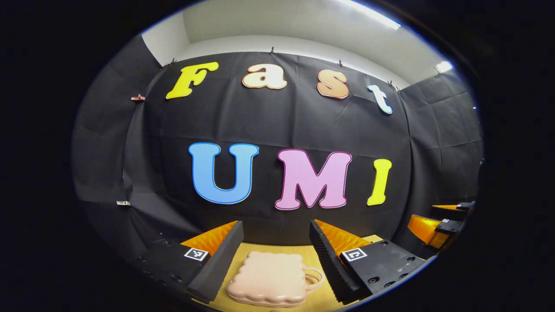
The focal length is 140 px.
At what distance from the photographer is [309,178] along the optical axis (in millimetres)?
602

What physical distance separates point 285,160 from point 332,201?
0.32m

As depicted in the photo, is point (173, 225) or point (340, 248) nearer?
point (340, 248)

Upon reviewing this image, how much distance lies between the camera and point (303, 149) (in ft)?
2.02

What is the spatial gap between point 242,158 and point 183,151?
314 millimetres

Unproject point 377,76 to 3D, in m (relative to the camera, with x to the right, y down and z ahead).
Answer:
(0.828, -0.765, 0.711)

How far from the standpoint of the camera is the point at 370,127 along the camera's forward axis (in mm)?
613

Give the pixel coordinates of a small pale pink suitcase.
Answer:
(269, 280)

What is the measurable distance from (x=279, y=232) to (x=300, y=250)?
0.516 feet

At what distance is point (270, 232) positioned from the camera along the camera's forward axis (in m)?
0.60

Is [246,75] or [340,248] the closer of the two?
[340,248]

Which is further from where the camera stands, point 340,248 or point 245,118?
point 245,118

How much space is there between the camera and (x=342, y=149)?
0.61 meters

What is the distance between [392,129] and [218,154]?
3.237 ft

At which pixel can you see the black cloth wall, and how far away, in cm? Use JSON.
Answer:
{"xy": [278, 126], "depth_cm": 61.7}

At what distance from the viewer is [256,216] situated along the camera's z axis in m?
0.60

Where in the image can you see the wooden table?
(323, 299)

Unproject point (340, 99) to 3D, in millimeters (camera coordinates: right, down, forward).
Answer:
(344, -369, 632)

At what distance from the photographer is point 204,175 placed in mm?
574

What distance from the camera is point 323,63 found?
2.166 ft
